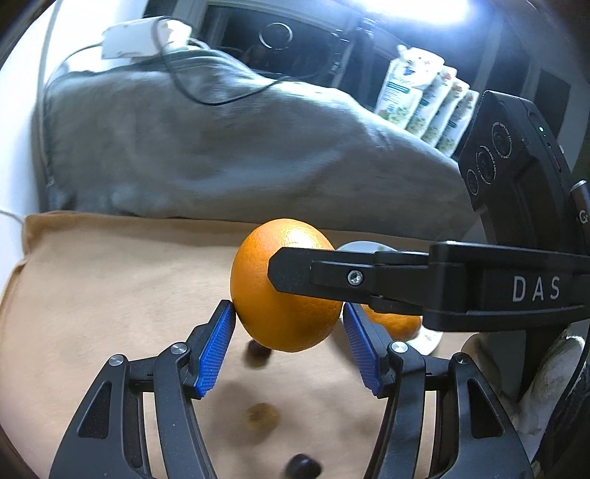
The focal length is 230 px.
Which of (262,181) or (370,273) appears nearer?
(370,273)

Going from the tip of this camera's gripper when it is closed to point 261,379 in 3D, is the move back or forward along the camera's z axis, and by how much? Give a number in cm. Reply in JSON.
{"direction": "forward", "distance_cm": 4.3}

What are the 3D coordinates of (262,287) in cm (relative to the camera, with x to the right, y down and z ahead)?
(-1.3, 2.0, 10.4)

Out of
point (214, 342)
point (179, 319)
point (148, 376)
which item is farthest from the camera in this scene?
point (179, 319)

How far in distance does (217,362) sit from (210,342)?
0.44 inches

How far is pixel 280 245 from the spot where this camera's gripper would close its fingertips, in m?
0.039

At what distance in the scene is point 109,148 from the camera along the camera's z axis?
0.180 meters

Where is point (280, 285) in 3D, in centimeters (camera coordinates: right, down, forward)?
(-0.4, 1.6, 9.3)

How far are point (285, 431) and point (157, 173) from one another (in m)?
0.279

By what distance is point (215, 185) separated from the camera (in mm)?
227

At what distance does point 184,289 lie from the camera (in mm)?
211

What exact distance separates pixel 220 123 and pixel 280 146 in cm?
6.8

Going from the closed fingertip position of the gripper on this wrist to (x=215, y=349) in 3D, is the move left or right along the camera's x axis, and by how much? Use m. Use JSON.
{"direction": "left", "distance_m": 0.031}

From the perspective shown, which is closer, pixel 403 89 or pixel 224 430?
pixel 224 430

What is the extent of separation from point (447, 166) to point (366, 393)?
357 millimetres

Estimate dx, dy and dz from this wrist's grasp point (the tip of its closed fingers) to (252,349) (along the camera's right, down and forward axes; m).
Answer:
(-0.035, 0.062, 0.061)

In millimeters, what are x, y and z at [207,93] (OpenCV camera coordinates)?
(-79, -144, 170)

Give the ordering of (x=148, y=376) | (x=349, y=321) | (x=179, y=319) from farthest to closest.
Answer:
(x=179, y=319), (x=349, y=321), (x=148, y=376)

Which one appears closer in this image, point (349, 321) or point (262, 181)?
point (349, 321)

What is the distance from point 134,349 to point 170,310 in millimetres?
55

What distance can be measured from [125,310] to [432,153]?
0.445m

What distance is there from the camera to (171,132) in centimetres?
18.5

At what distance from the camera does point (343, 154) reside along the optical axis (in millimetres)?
243

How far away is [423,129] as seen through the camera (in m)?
0.419

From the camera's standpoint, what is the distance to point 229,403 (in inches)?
5.85

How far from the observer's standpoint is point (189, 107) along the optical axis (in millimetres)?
174

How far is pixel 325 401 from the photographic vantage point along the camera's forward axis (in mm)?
171
